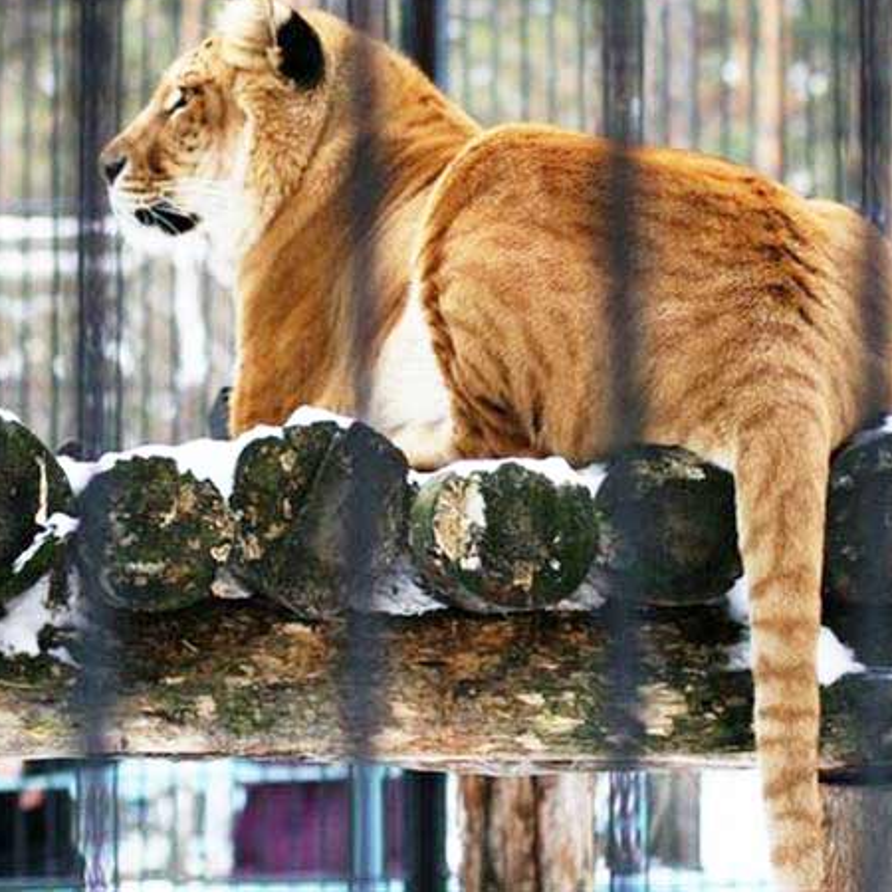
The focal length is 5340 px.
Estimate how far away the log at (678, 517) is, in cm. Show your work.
Opposite edges: (669, 448), (669, 606)
Actual size ≈ 16.1 cm
Size in pixels = 606 - 448 = 158 px
Depth = focal length × actual size / size in pixels = 5340 × 16.1 / 158 = 544.1 cm
